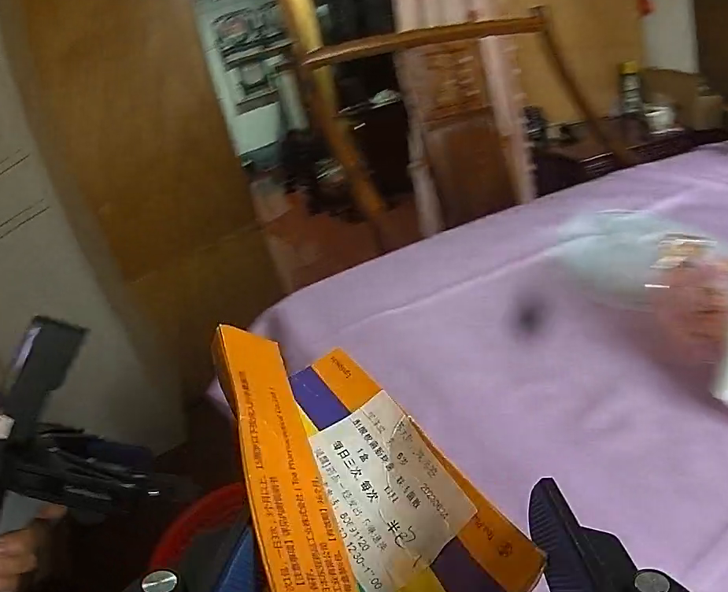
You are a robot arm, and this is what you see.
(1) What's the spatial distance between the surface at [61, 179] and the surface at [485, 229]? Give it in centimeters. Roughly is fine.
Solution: 128 centimeters
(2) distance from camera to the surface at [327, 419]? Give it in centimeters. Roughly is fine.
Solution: 13 centimeters
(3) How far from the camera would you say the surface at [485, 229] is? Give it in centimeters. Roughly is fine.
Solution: 43 centimeters
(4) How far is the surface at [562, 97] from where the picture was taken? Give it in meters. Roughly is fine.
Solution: 2.06 meters
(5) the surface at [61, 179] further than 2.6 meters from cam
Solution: No
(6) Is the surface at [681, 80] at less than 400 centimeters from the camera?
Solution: Yes
